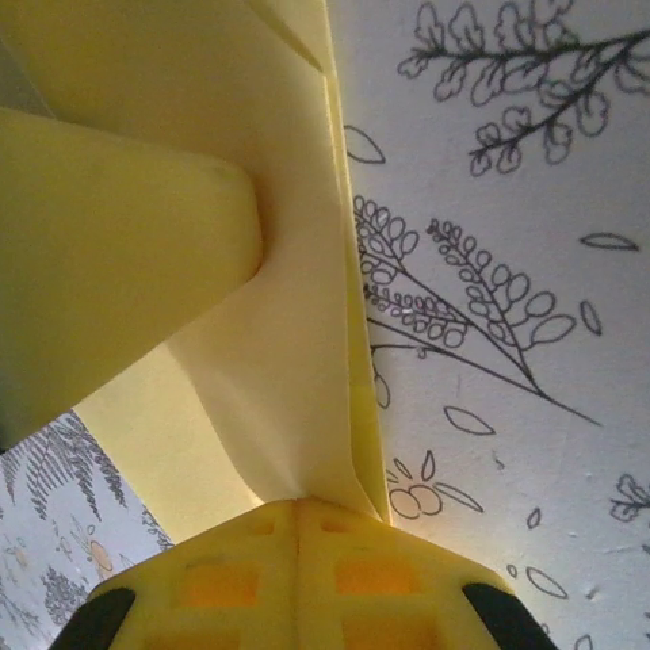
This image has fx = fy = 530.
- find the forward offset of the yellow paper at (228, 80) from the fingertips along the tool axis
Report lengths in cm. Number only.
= 1
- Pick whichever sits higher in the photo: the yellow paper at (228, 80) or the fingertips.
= The yellow paper at (228, 80)
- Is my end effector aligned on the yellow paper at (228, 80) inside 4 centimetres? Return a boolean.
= False
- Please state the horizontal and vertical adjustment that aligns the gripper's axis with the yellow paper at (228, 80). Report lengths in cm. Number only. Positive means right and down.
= -1, -7
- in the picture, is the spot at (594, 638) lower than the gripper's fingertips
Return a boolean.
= True
